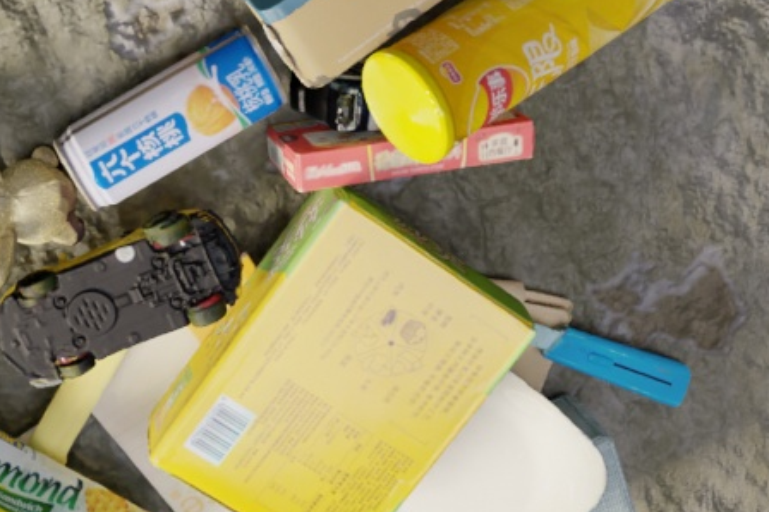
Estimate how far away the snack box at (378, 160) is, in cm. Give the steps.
Edges: (270, 160), (533, 123)
True size ~ 16.5 cm
Apparent size = sqrt((533 - 270)**2 + (160 - 123)**2) = 266 px
Focal length ~ 1580 px
Distance = focal length * true size / apparent size = 1580 * 16.5 / 266 = 98.0 cm
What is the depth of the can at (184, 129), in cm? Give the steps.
Edges: (70, 177), (268, 62)
True size ~ 13.7 cm
Apparent size = sqrt((268 - 70)**2 + (177 - 62)**2) = 229 px
Distance = focal length * true size / apparent size = 1580 * 13.7 / 229 = 94.5 cm
